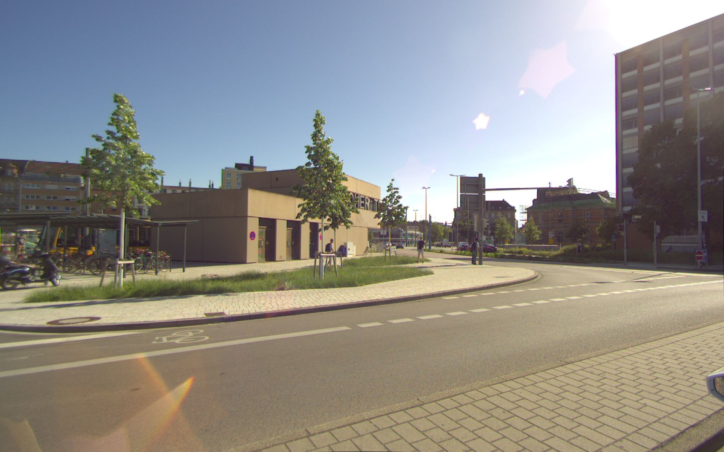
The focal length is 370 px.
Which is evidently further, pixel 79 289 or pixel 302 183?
pixel 302 183

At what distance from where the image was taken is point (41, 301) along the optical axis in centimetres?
899

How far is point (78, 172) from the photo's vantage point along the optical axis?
11.2m

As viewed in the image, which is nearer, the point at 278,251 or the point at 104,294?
the point at 104,294

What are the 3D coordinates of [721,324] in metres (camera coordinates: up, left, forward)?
(-1.42, -5.51, 5.73)

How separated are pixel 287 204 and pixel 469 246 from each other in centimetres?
1328

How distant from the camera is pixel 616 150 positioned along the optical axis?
241ft

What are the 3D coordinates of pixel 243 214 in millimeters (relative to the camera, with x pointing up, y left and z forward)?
(867, 7583, 23214)

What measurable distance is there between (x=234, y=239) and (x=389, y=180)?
11.2 metres

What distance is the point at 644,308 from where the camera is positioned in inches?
304

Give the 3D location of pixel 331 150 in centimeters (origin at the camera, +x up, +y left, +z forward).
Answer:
(280, 125, 1386)

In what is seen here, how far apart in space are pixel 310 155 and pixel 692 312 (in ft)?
36.1

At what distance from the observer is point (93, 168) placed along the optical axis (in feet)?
33.8

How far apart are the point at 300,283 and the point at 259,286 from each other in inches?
50.7

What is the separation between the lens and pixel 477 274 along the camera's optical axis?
15440 mm

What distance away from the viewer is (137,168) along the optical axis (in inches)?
445

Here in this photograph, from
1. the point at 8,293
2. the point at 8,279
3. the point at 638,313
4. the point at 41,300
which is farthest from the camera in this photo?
the point at 8,279

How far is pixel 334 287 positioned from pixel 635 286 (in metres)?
9.41

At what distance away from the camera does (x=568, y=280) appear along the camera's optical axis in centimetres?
1331

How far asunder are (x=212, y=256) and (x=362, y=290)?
679 inches

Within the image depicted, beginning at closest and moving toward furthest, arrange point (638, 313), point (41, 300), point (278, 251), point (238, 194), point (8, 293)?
point (638, 313)
point (41, 300)
point (8, 293)
point (238, 194)
point (278, 251)

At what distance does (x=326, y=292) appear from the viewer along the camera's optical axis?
1004cm
